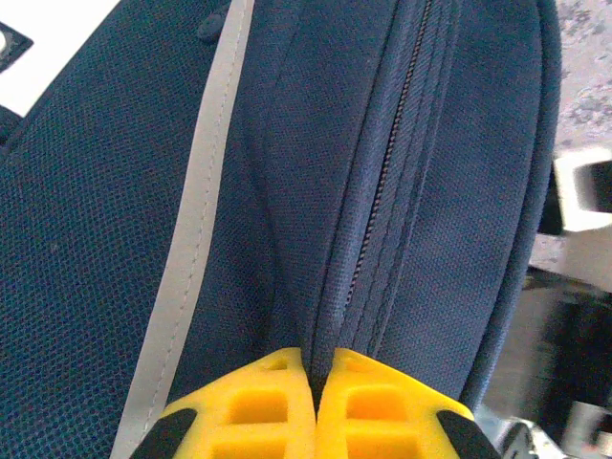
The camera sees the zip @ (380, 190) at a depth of 8.6 centimetres.
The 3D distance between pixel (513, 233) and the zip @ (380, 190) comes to 4.0 centimetres.
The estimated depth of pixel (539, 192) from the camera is 9.9 centimetres.
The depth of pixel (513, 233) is 9.7 centimetres.
